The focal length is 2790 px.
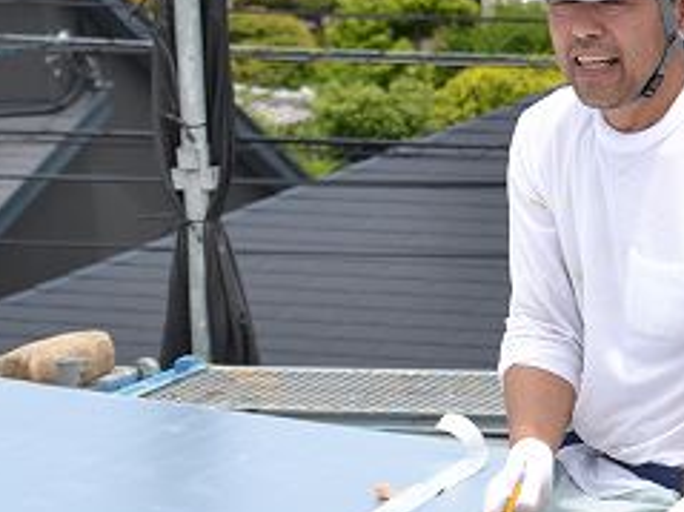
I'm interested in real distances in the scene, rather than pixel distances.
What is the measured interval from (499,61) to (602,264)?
3.84 meters

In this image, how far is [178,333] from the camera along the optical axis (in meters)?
6.62

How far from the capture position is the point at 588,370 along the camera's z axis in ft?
12.5

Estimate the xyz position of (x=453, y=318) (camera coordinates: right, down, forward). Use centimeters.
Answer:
(42, 24, 1050)

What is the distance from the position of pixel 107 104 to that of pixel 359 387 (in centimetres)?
1152

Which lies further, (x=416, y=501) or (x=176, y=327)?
(x=176, y=327)

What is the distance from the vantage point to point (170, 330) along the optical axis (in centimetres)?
660

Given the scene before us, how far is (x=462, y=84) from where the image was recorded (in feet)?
83.1

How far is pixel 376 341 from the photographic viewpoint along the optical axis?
10.6 metres

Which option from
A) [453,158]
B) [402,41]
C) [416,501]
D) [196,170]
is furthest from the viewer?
[402,41]

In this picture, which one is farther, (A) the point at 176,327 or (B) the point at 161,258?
(B) the point at 161,258

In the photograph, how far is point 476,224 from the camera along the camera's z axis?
1119cm

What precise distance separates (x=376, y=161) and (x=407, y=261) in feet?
3.32

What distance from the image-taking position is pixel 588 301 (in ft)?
12.4

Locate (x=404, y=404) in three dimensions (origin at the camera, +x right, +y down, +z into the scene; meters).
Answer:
(0.13, 0.32, 5.93)

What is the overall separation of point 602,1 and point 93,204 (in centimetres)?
1374

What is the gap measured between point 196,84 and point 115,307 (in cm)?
512

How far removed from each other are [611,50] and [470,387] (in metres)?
2.49

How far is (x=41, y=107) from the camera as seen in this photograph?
17.8 m

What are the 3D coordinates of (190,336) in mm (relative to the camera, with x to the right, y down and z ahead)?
(-358, 189, 6601)

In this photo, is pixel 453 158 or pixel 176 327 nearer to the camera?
pixel 176 327

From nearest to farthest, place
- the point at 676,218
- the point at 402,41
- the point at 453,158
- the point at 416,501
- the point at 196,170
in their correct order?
the point at 676,218
the point at 416,501
the point at 196,170
the point at 453,158
the point at 402,41

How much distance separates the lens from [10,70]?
18267mm
